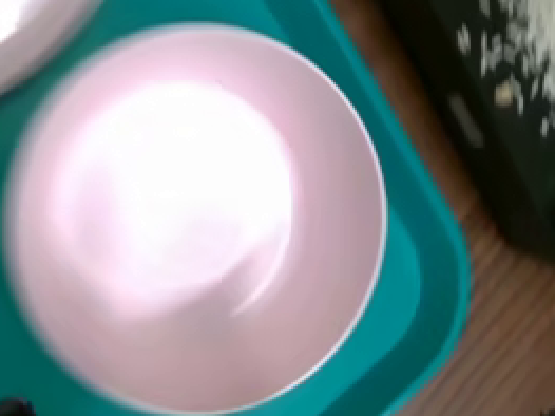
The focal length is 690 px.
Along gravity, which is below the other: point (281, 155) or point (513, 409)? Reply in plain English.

Point (513, 409) is lower.

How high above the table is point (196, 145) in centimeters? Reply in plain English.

Its height is 2.6 cm.

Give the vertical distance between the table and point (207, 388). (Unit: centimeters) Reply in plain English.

It's 2.8 cm up.

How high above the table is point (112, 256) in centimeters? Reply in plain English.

Its height is 2.2 cm.

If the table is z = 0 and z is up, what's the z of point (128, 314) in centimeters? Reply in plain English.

It's 2.3 cm up.

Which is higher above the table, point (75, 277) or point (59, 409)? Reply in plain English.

It's point (75, 277).

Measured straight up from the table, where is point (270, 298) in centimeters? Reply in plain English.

Its height is 1.9 cm.

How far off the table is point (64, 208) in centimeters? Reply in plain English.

Its height is 3.0 cm.

